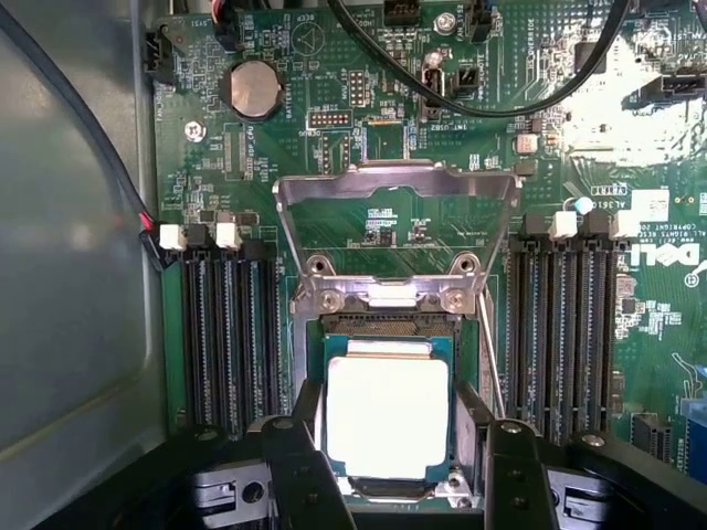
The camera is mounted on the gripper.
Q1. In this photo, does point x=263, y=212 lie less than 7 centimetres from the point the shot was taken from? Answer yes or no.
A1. No

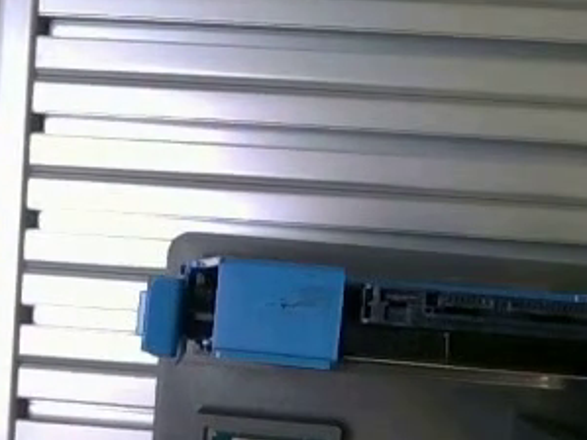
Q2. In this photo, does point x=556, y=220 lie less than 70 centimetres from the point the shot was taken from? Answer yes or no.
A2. Yes

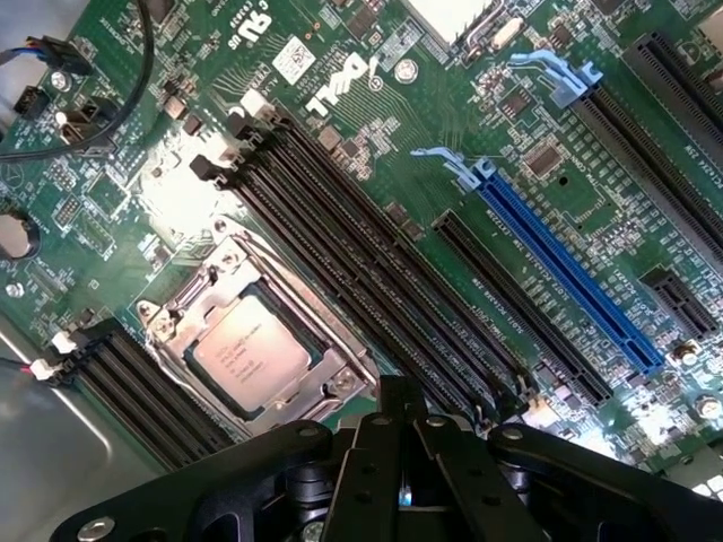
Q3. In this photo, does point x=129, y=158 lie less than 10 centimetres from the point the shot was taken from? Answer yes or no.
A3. No

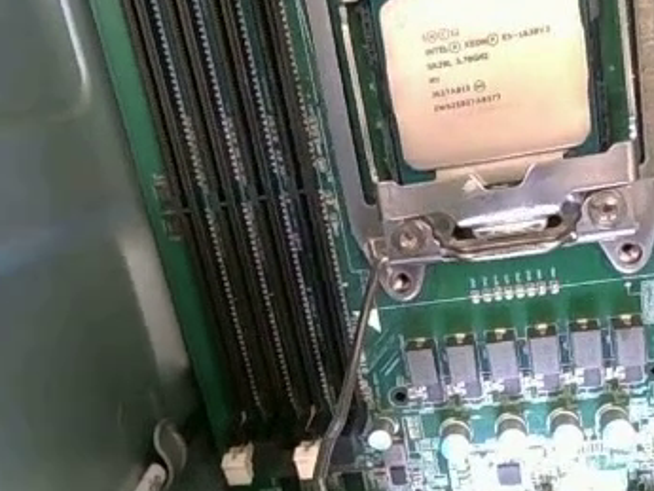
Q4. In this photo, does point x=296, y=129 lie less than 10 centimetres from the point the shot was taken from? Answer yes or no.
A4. No

